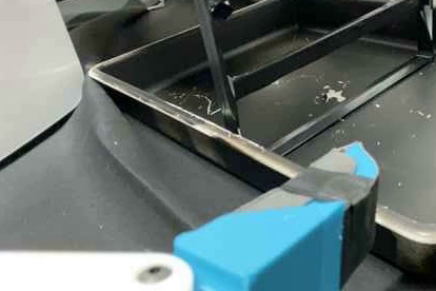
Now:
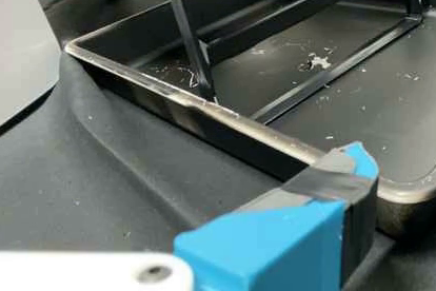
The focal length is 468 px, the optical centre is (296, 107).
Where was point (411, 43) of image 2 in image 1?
[422, 81]
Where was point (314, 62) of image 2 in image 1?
[329, 95]
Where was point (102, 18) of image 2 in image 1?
[120, 42]
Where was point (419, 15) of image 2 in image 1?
[430, 53]
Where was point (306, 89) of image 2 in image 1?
[323, 121]
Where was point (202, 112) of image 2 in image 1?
[228, 144]
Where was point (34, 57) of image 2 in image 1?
[58, 80]
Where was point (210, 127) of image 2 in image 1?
[233, 158]
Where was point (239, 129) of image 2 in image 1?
[263, 162]
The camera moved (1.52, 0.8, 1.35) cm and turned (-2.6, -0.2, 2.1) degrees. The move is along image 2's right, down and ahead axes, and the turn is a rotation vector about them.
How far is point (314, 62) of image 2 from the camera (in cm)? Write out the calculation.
In image 1: (329, 95)
Lens distortion: small
Without the rotation = (329, 95) rotated by (2.6, 0.2, -2.1) degrees = (330, 72)
Disparity in x = 330 - 314 = 16 px
Pixels from centre = 330 - 296 = 34 px
Depth = (focal length * move right - pixels from centre * move ahead) / disparity = (468 * 1.52 - 34 * 1.35) / 16 = (711.36 - 45.9) / 16 = 665.46 / 16 = 41.6 cm
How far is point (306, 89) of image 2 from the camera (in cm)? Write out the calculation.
In image 1: (323, 121)
Lens distortion: small
Without the rotation = (323, 121) rotated by (2.6, 0.2, -2.1) degrees = (325, 99)
Disparity in x = 325 - 306 = 19 px
Pixels from centre = 325 - 296 = 29 px
Depth = (focal length * move right - pixels from centre * move ahead) / disparity = (468 * 1.52 - 29 * 1.35) / 19 = (711.36 - 39.15) / 19 = 672.21 / 19 = 35.4 cm
